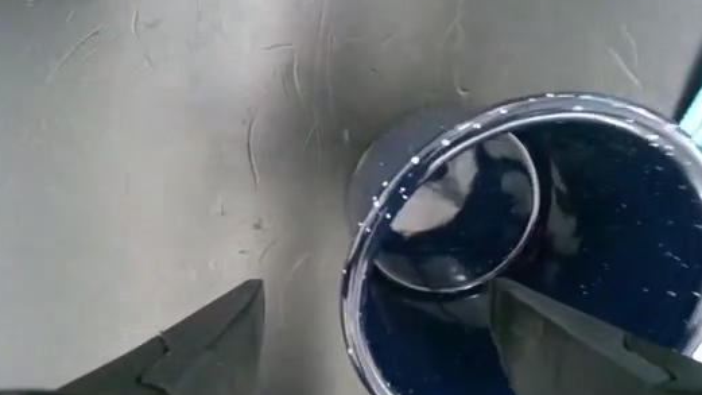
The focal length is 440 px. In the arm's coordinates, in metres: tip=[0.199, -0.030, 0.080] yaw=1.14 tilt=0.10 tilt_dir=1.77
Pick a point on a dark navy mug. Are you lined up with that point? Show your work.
Dark navy mug: at (538, 254)
Spot straight below the gripper: (347, 213)
Gap right in the image ~ 0.081 m
Gap up in the image ~ -0.017 m
Image right, in the arm's axes = (cos(yaw), sin(yaw)) = (cos(1.14), sin(1.14)) = (0.418, 0.909)
Image up, in the arm's axes = (-sin(yaw), cos(yaw)) = (-0.909, 0.418)
Move = gap right * image right + gap up * image up = 0.081 * (0.418, 0.909) + (-0.017) * (-0.909, 0.418) = (0.049, 0.067) m
Target = tip + move = (0.199, -0.030) + (0.049, 0.067) = (0.248, 0.037) m
Length of the move = sqrt(0.049**2 + 0.067**2) = 0.083 m
Lined up (within 0.02 m)? 0.083 >= 0.02, so no
